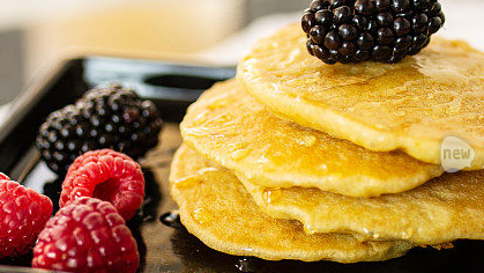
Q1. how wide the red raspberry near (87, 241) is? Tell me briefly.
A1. roughly 20 mm

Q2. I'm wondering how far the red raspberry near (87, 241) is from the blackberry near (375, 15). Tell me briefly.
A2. Somewhere around 80 mm.

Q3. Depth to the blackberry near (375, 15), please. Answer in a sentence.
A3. The blackberry near (375, 15) sits about 276 mm away.

